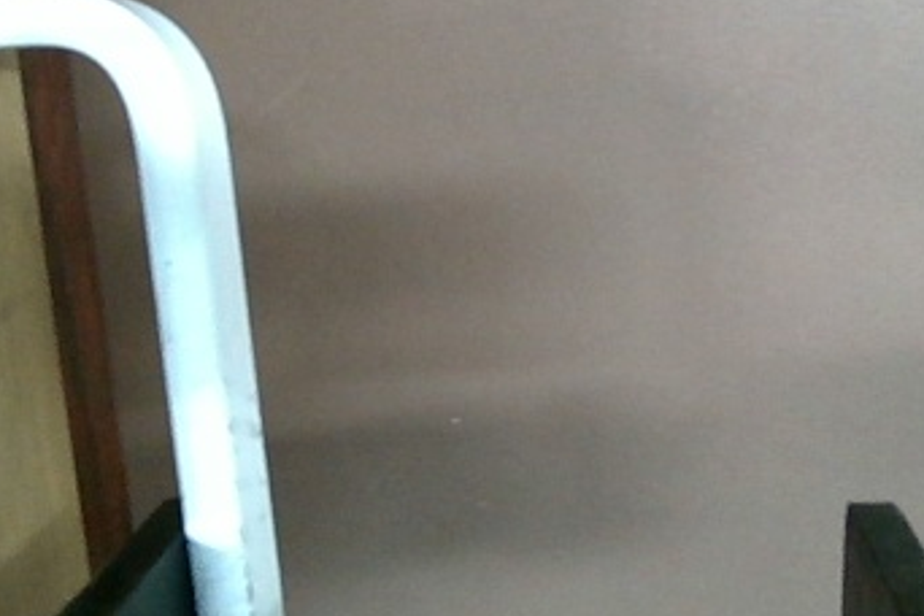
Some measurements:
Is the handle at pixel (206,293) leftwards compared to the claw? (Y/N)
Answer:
Y
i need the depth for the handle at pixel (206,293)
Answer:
Looks like 129 mm.
